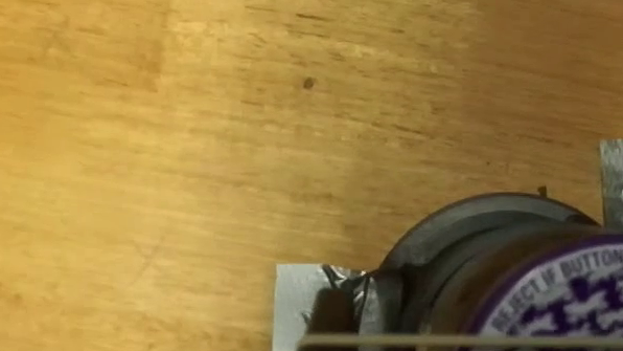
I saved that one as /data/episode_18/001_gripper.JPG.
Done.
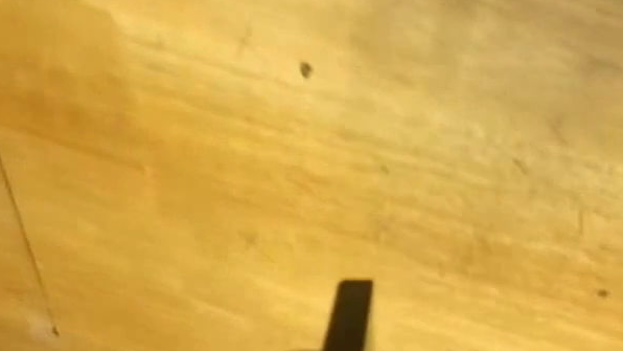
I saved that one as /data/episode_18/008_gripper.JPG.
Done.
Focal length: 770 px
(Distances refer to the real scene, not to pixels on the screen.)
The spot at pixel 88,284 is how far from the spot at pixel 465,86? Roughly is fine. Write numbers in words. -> Twenty-four centimetres.
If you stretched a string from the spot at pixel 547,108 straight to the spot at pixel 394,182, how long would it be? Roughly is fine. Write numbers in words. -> Seven centimetres.
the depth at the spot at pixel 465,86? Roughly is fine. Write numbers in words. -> Twenty-five centimetres.
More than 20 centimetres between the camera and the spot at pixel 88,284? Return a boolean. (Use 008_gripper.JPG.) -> True
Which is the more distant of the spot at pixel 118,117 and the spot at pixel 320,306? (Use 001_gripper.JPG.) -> The spot at pixel 118,117.
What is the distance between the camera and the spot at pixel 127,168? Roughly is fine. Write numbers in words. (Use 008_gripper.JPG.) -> Thirty-three centimetres.
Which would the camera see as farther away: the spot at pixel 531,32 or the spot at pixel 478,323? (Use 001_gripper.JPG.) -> The spot at pixel 531,32.
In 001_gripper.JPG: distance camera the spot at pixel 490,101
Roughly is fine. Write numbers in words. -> Twenty-seven centimetres.
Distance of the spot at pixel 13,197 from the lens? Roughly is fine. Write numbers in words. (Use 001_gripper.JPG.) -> Twenty-eight centimetres.
